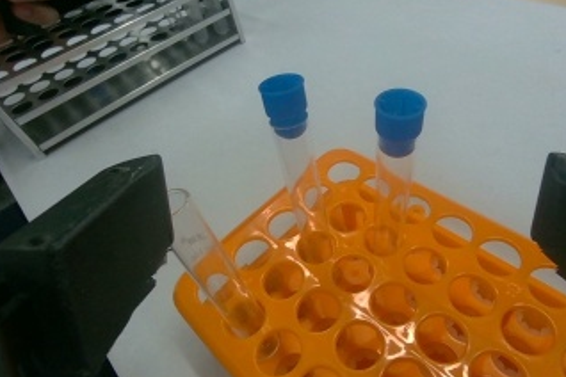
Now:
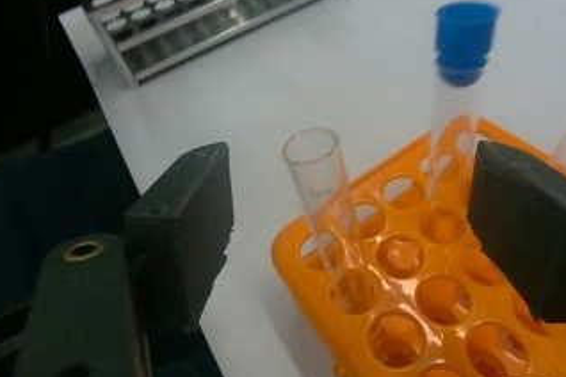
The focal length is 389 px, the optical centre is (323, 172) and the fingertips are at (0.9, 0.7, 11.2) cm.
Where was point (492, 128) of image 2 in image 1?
[353, 156]
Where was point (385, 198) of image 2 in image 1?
[273, 231]
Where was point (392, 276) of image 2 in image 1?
[278, 299]
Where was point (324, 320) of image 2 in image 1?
[220, 350]
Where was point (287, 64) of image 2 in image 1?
[193, 117]
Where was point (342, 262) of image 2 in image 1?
[231, 296]
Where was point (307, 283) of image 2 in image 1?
[205, 320]
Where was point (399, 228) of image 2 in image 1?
[282, 256]
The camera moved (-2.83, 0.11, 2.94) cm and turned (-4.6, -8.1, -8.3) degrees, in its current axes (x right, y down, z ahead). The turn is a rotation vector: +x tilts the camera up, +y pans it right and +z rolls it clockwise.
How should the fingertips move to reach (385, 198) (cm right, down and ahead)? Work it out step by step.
Match in image 1: (273, 231)
Lens distortion: small
Corrected for the turn = (273, 231) rotated by (4.6, 8.1, 8.3) degrees = (323, 195)
Disparity in x = 323 - 385 = -62 px
Pixels from centre = 323 - 323 = 0 px
Depth = (focal length * move right - pixels from centre * move ahead) / disparity = (389 * (-2.83) - 0 * 2.94) / (-62) = (-1100.87 - 0) / (-62) = -1100.87 / (-62) = 17.8 cm
Right of the camera = (x - centre x) * depth / focal length = (385 - 323) * 17.8 / 389 = 2.8 cm
Down from the camera = (y - centre y) * depth / focal length = (198 - 172) * 17.8 / 389 = 1.2 cm
From the fingertips = (right, down, depth) - fingertips = (2.8, 1.2, 17.8) - (0.9, 0.7, 11.2) = (1.9, 0.5, 6.6) cm
If I closed now, would that point be between the fingertips? no
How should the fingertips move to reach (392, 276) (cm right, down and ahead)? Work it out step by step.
Match in image 1: (278, 299)
Lens distortion: small
Corrected for the turn = (278, 299) rotated by (4.6, 8.1, 8.3) degrees = (318, 261)
Disparity in x = 318 - 392 = -74 px
Pixels from centre = 318 - 323 = -5 px
Depth = (focal length * move right - pixels from centre * move ahead) / disparity = (389 * (-2.83) - (-5) * 2.94) / (-74) = (-1100.87 - (-14.7)) / (-74) = -1086.17 / (-74) = 14.7 cm
Right of the camera = (x - centre x) * depth / focal length = (392 - 323) * 14.7 / 389 = 2.6 cm
Down from the camera = (y - centre y) * depth / focal length = (276 - 172) * 14.7 / 389 = 3.9 cm
From the fingertips = (right, down, depth) - fingertips = (2.6, 3.9, 14.7) - (0.9, 0.7, 11.2) = (1.7, 3.2, 3.5) cm
If I closed now, would that point be between the fingertips? no
